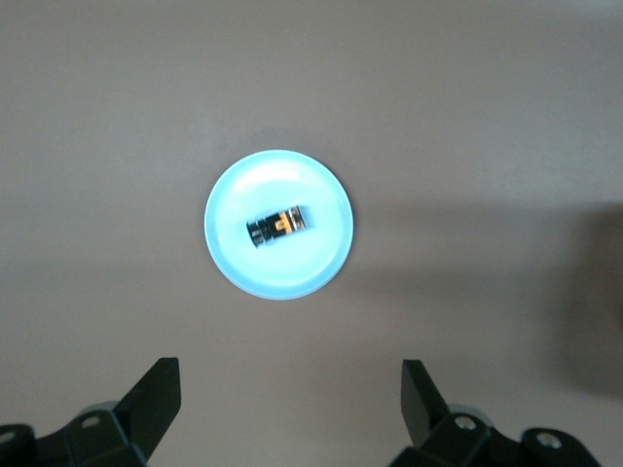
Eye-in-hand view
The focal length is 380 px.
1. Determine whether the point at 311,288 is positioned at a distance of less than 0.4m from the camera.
no
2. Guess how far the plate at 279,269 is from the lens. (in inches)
19.2in
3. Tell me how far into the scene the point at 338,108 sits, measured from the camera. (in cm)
46.0cm
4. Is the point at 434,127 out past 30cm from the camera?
yes
